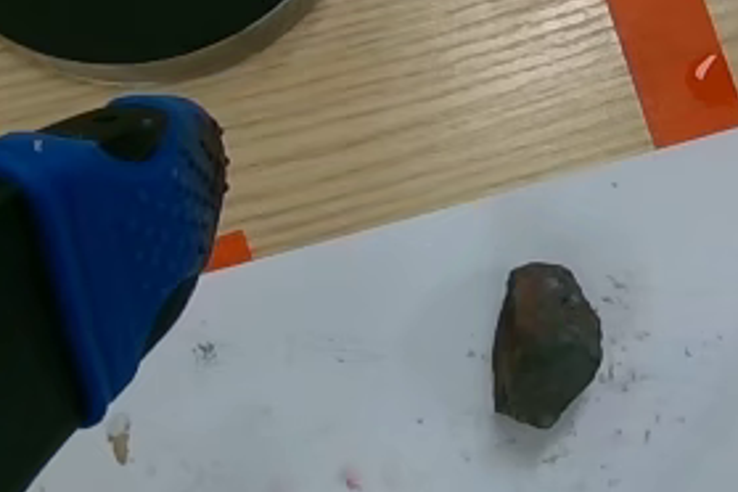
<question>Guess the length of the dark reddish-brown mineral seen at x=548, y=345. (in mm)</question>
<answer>29 mm</answer>
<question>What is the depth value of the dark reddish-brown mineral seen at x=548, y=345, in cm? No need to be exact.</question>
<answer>18 cm</answer>
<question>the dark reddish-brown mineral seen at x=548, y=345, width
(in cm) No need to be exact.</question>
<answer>2 cm</answer>
